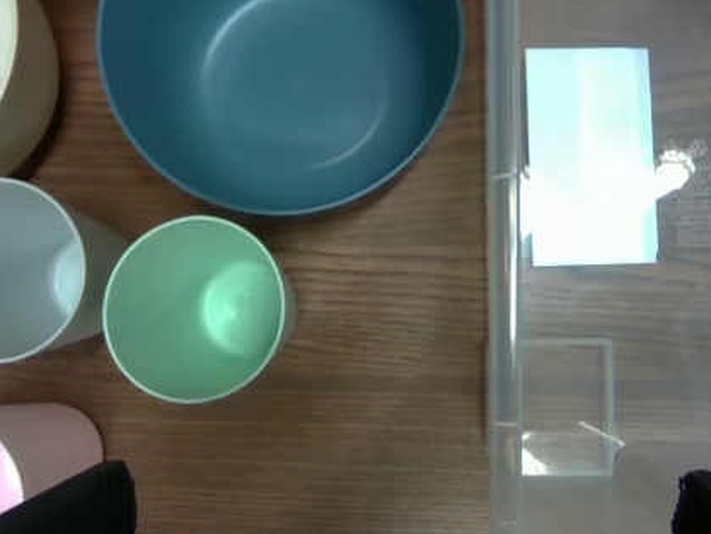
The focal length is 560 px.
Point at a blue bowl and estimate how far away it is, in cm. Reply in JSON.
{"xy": [280, 84], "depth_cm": 31.4}
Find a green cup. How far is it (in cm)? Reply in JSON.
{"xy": [200, 302], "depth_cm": 30.5}
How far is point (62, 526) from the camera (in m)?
0.075
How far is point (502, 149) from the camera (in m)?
0.306
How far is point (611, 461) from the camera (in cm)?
31.2
